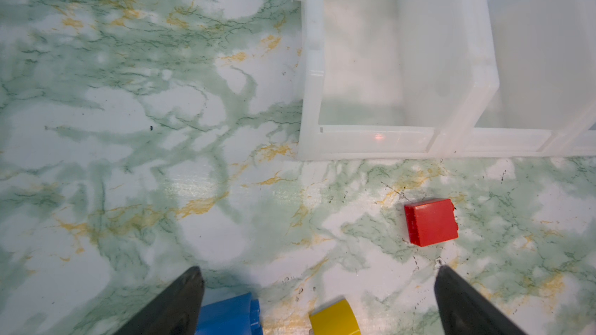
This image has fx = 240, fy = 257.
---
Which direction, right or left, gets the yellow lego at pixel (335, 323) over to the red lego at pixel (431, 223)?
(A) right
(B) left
A
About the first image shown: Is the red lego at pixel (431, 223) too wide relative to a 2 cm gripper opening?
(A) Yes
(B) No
A
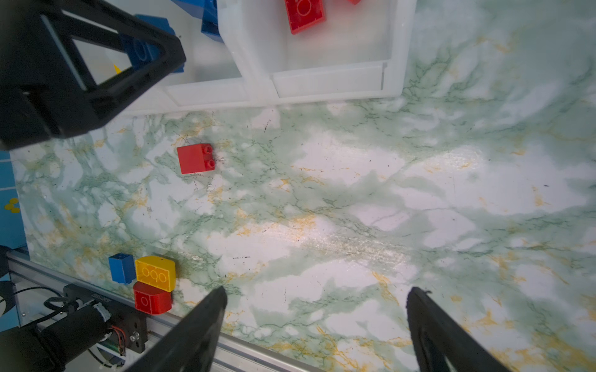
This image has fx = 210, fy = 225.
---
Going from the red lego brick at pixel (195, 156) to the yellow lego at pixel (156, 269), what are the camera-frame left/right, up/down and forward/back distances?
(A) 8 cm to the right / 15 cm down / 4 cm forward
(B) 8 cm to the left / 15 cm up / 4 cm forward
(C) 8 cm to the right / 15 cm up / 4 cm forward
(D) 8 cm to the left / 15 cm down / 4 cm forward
D
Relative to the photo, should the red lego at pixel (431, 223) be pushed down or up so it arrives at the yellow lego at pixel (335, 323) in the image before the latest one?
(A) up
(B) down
B
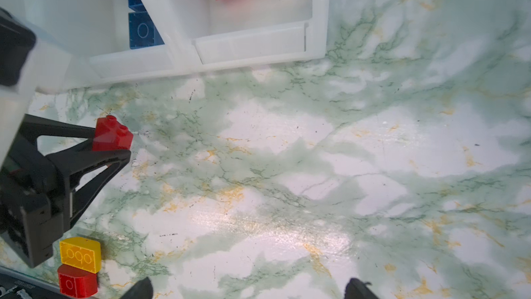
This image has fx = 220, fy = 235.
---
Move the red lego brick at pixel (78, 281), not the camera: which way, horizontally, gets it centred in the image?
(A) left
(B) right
B
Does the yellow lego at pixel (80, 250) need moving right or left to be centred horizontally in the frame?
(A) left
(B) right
B
